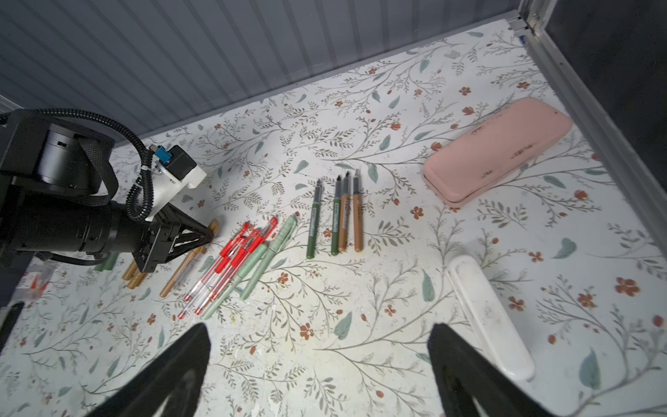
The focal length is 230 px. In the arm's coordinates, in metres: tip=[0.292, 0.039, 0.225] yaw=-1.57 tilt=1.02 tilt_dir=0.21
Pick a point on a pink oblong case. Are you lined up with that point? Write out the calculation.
Pink oblong case: pixel (498, 152)
Going straight down, the gripper lands at: (381, 346)
Offset right in the picture ~ 0.167 m
Offset up in the picture ~ 0.194 m
Picture right, in the arm's axes = (cos(yaw), sin(yaw)) = (cos(-1.57), sin(-1.57)) = (0.001, -1.000)
Picture up, in the arm's axes = (-sin(yaw), cos(yaw)) = (1.000, 0.001)
Move = offset right * picture right + offset up * picture up = 0.167 * (0.001, -1.000) + 0.194 * (1.000, 0.001) = (0.194, -0.167) m
New position = tip + move = (0.292, 0.039) + (0.194, -0.167) = (0.486, -0.128) m
Length of the move = sqrt(0.194**2 + (-0.167)**2) = 0.256 m
Lined up (within 0.02 m)? 0.256 >= 0.02, so no
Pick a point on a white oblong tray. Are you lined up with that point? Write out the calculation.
White oblong tray: pixel (487, 314)
Going straight down, the gripper lands at: (381, 346)
Offset right in the picture ~ 0.105 m
Offset up in the picture ~ 0.025 m
Picture right, in the arm's axes = (cos(yaw), sin(yaw)) = (cos(-1.57), sin(-1.57)) = (0.001, -1.000)
Picture up, in the arm's axes = (-sin(yaw), cos(yaw)) = (1.000, 0.001)
Move = offset right * picture right + offset up * picture up = 0.105 * (0.001, -1.000) + 0.025 * (1.000, 0.001) = (0.025, -0.105) m
New position = tip + move = (0.292, 0.039) + (0.025, -0.105) = (0.317, -0.066) m
Length of the move = sqrt(0.025**2 + (-0.105)**2) = 0.108 m
Lined up (within 0.02 m)? 0.108 >= 0.02, so no
